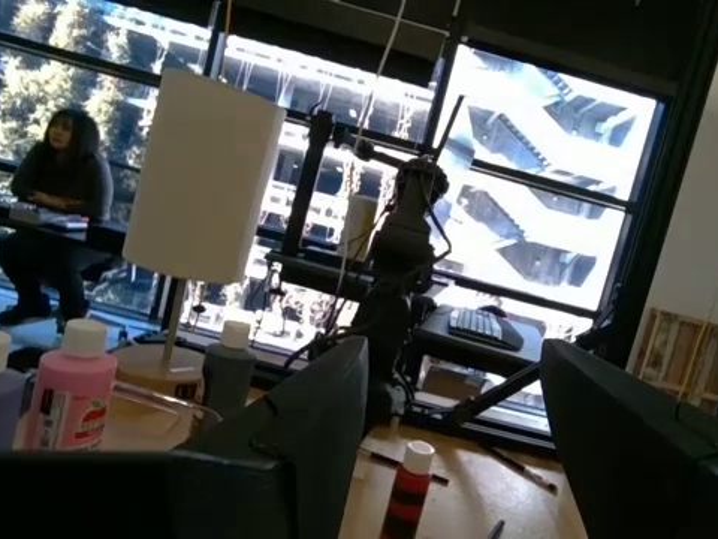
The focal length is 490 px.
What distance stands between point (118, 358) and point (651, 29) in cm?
381.1

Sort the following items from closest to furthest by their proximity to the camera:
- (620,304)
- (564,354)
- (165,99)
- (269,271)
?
(564,354)
(165,99)
(620,304)
(269,271)

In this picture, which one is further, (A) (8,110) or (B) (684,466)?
(A) (8,110)

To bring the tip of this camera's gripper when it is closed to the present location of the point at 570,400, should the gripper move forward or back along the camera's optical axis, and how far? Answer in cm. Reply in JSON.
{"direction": "back", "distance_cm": 2.2}

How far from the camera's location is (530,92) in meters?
3.305

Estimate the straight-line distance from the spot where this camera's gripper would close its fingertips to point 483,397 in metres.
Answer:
0.697

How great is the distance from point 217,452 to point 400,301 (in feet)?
1.570

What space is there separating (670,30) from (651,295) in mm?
1824

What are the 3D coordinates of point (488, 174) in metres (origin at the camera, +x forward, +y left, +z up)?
(3.385, -0.925, 0.677)

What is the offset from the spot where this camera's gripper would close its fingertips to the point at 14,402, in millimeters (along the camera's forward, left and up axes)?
(218, 238, -64)

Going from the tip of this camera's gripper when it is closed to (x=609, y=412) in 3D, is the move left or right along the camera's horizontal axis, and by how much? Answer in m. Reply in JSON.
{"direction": "right", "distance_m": 0.018}

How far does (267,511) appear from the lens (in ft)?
0.175

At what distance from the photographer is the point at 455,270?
346.7cm

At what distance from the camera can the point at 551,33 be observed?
3.231m

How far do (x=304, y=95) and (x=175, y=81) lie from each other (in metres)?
2.963

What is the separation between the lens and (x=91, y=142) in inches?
111.95

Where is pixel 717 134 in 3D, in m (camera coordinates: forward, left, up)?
(2.901, -2.318, 0.881)

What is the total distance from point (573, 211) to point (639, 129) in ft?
2.390

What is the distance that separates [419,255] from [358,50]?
10.100 feet

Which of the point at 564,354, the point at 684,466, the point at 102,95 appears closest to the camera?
the point at 684,466

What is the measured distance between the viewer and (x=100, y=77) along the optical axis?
3497 mm

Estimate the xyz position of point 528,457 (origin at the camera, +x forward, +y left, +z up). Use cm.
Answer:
(73.1, -26.6, -29.4)

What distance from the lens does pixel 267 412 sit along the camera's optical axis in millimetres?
71

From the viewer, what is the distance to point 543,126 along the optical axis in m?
3.306

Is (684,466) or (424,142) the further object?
(424,142)

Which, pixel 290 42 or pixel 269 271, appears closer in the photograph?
pixel 269 271

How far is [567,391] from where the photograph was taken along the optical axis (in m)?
0.087
